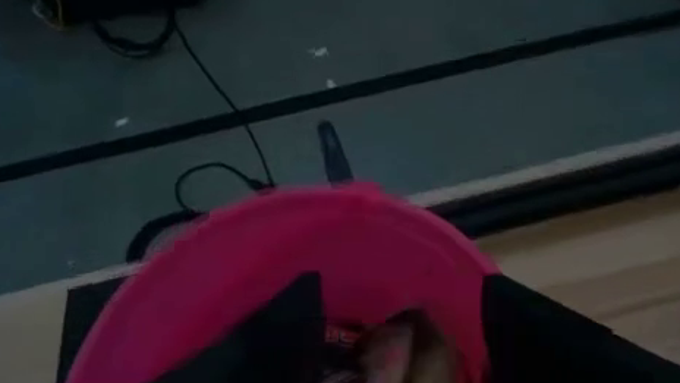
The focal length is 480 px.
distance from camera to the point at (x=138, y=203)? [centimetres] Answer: approximately 142 cm
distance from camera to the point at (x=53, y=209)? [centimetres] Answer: approximately 145 cm
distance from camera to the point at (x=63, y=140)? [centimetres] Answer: approximately 161 cm
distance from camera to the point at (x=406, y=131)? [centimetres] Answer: approximately 143 cm
